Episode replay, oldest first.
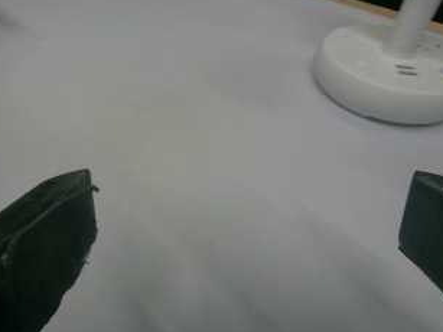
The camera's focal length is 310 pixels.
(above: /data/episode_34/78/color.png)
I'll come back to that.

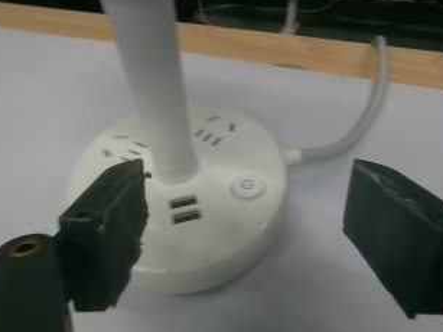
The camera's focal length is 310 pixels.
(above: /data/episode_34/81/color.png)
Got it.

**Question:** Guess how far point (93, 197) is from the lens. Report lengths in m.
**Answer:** 0.076 metres

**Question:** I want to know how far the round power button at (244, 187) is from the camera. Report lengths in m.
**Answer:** 0.157 metres

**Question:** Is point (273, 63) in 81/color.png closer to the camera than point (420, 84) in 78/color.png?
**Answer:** no

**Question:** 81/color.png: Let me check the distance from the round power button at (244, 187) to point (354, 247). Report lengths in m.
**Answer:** 0.068 metres

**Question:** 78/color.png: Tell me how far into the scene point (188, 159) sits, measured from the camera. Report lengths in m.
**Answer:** 0.196 metres

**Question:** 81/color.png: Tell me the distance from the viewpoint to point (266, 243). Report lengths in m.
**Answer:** 0.148 metres

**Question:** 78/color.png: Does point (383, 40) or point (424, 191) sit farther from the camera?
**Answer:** point (383, 40)

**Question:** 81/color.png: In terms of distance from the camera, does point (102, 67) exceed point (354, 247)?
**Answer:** yes

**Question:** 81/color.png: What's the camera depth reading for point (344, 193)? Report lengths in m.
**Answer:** 0.189 metres

